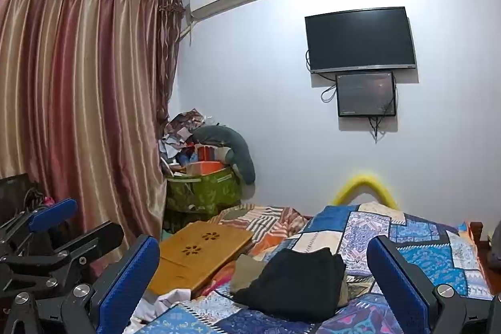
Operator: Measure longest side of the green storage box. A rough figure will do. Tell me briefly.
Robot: Looks like 0.6 meters.
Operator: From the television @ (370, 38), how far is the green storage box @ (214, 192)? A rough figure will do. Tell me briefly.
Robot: About 1.6 meters apart.
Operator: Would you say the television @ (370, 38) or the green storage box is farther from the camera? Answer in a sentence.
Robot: I think the green storage box.
